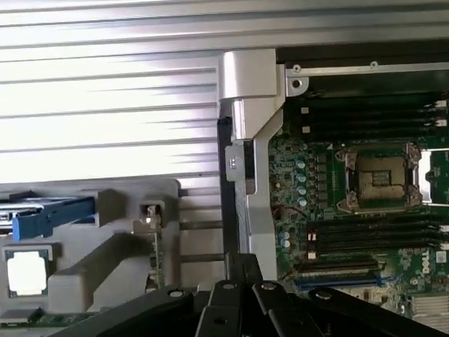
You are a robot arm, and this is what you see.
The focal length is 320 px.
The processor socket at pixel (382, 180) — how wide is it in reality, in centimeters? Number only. 8.1
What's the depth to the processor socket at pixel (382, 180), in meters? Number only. 0.355
